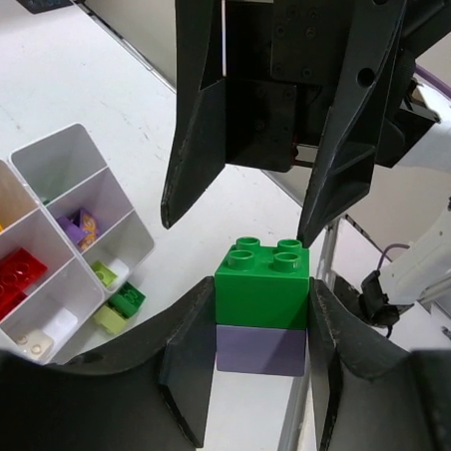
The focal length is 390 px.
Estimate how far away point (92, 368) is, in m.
0.06
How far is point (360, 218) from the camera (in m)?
0.98
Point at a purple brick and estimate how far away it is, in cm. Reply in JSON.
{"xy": [271, 351], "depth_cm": 13.6}
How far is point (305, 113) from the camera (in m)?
0.21
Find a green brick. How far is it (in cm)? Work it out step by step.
Pixel: (260, 279)
Edge pixels: (214, 280), (308, 285)
Span in the image = √((308 - 214)² + (285 - 280)²) = 94 px
Real span ≈ 3.1 cm
Distance from the camera = focal length × real span / span in the image = 390 × 3.1 / 94 = 12.9 cm
